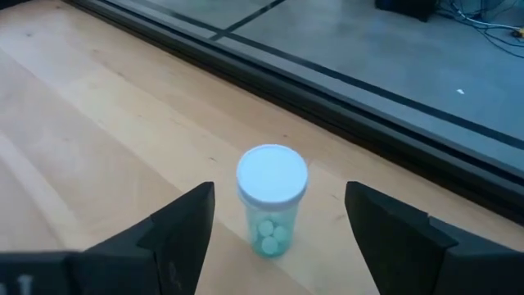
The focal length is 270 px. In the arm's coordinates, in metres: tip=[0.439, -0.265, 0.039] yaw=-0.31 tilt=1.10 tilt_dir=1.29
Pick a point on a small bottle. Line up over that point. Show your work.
Small bottle: pixel (272, 199)
Going straight down, the gripper lands at: (288, 191)
Offset right in the image: about -0.007 m
Offset up in the image: about -0.012 m
Image right, in the arm's axes = (cos(yaw), sin(yaw)) = (cos(-0.31), sin(-0.31)) = (0.952, -0.305)
Image up, in the arm's axes = (-sin(yaw), cos(yaw)) = (0.305, 0.952)
Move = offset right * image right + offset up * image up = -0.007 * (0.952, -0.305) + (-0.012) * (0.305, 0.952) = (-0.010, -0.009) m
New position = tip + move = (0.439, -0.265) + (-0.010, -0.009) = (0.429, -0.274) m
Length of the move = sqrt((-0.010)^2 + (-0.009)^2) = 0.013 m
Lined up before the move (within 0.02 m)? 0.013 < 0.02, so yes
